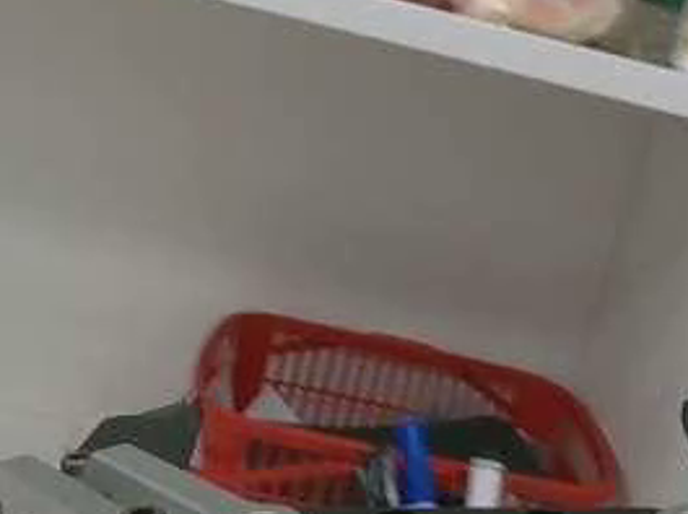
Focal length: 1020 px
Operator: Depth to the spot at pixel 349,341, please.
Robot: roughly 0.710 metres
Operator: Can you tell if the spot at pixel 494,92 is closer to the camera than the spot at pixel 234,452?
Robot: no
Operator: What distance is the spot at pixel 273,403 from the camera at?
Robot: roughly 0.705 metres
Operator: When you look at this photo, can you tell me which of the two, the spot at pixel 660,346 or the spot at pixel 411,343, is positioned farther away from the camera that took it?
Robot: the spot at pixel 411,343
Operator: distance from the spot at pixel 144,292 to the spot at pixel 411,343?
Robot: roughly 0.188 metres
